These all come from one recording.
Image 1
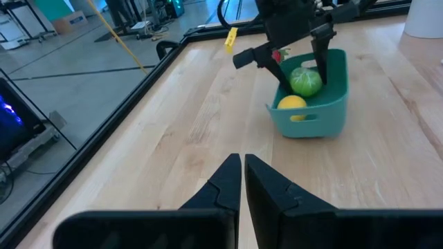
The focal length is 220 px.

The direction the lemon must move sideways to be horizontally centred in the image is left.
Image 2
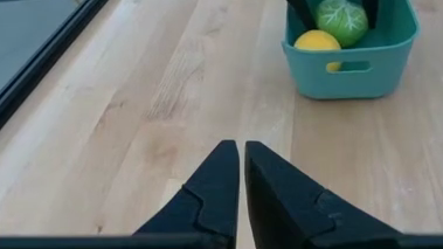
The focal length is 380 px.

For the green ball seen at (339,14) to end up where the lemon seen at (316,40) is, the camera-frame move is 0.025 meters to the left, 0.026 meters down and 0.012 meters back.
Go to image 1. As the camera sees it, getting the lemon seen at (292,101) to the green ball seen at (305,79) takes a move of 0.026 meters to the right, 0.035 meters up and 0.022 meters forward.
